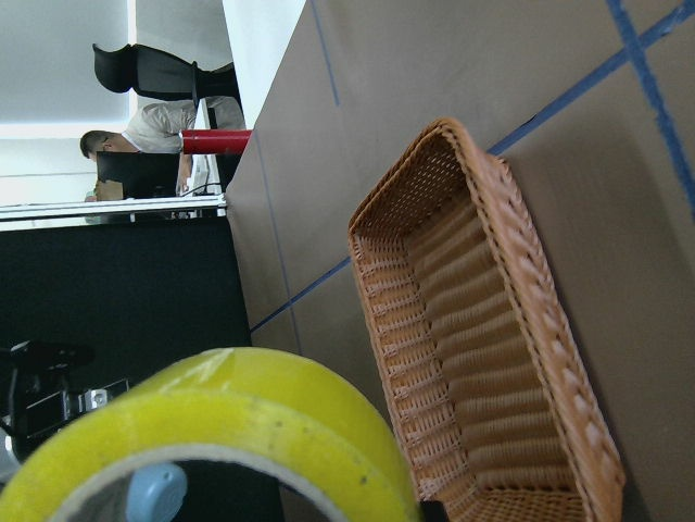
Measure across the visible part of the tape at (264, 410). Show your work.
Actual span ≈ 7.7 cm
Opposite edges: (55, 435), (391, 434)
Span in the image = sqrt((391 - 55)^2 + (435 - 434)^2) = 336 px
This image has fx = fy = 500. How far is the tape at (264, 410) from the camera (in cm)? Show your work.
Distance from the camera = focal length * actual span / span in the image = 500 * 7.7 / 336 = 11.5 cm
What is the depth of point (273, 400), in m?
0.11
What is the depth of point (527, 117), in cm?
40.5
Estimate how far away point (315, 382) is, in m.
0.12
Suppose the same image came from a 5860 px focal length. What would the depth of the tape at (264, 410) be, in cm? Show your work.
Distance from the camera = focal length * actual span / span in the image = 5860 * 7.7 / 336 = 134.3 cm
